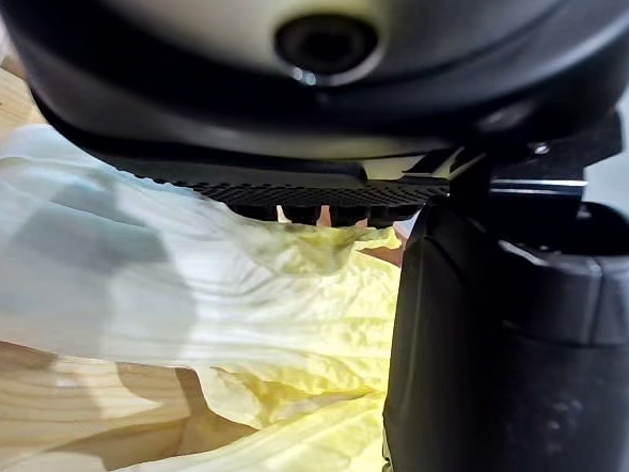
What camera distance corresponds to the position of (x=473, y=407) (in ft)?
0.151

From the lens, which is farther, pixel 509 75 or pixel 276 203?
pixel 276 203

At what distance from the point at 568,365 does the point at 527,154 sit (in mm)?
31

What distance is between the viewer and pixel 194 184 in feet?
0.239

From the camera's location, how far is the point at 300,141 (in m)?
0.052

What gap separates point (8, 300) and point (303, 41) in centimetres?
12.6

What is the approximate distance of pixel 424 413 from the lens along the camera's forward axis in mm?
57

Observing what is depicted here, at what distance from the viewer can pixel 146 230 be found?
125mm

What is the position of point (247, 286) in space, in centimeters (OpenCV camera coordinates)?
(-2.8, 2.2, 13.4)

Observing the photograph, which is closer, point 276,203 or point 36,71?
point 36,71

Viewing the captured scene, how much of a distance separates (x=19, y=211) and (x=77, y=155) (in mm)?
29

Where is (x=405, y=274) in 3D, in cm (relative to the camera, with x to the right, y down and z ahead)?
(2.2, 0.9, 7.5)

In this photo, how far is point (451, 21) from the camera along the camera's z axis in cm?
3.7

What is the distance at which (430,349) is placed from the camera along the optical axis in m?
0.056

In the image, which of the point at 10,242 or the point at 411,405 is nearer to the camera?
the point at 411,405

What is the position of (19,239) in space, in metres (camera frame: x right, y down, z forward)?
(-0.097, 0.001, 0.109)

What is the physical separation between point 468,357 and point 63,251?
12.8 cm

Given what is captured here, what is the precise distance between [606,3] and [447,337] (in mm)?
47

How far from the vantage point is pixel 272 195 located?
0.267ft

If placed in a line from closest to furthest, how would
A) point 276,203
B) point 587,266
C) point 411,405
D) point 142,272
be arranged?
point 587,266, point 411,405, point 276,203, point 142,272

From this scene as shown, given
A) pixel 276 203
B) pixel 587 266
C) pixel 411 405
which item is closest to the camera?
pixel 587 266

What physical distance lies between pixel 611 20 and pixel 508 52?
11 millimetres

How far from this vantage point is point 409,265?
0.071 meters
